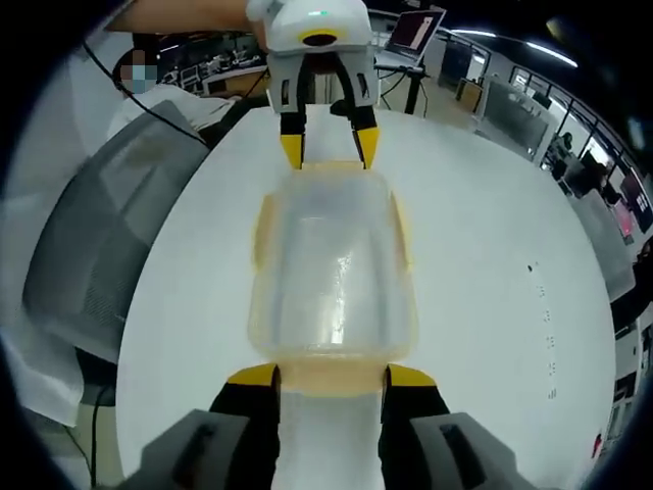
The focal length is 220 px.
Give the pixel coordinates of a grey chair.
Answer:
(92,255)

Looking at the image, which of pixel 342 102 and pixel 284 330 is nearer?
pixel 284 330

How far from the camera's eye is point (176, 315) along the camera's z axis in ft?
0.635

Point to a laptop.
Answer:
(413, 36)

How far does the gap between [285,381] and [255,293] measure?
0.123 m

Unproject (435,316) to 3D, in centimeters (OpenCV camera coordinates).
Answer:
(11.3, 6.0, 20.2)

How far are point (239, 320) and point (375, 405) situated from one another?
155mm

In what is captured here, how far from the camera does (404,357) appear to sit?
181 mm

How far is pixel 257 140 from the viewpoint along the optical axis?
377 millimetres

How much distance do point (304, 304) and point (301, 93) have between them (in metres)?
0.197

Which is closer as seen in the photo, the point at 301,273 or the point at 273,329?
the point at 273,329

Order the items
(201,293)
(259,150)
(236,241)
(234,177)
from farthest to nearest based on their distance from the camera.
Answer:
(259,150)
(234,177)
(236,241)
(201,293)

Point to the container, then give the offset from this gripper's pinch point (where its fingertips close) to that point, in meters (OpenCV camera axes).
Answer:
(332,265), offset (-0.007, -0.050, 0.088)

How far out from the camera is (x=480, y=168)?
0.364 m

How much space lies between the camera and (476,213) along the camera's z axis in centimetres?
28.5

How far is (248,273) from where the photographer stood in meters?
0.225

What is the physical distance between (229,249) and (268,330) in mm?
116

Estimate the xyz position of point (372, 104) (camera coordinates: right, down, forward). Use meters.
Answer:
(0.041, -0.141, 0.154)

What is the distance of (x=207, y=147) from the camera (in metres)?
0.363

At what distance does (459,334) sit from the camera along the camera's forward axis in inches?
7.51
